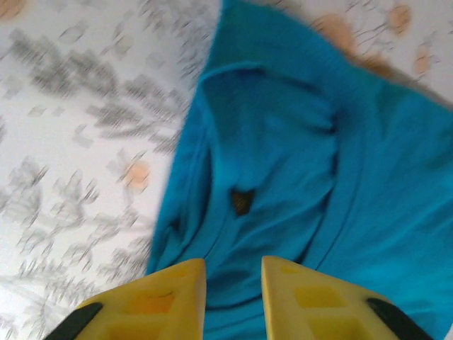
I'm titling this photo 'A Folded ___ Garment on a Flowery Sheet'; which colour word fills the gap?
Blue

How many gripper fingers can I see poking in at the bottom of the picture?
Two

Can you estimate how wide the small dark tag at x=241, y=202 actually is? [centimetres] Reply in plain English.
I'd put it at 1.1 cm.

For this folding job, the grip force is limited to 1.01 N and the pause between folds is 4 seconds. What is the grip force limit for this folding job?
1.01 N

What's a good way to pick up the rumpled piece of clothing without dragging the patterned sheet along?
Pinch a raised fold of the fabric and lift it gently, keeping clear of the sheet beneath.

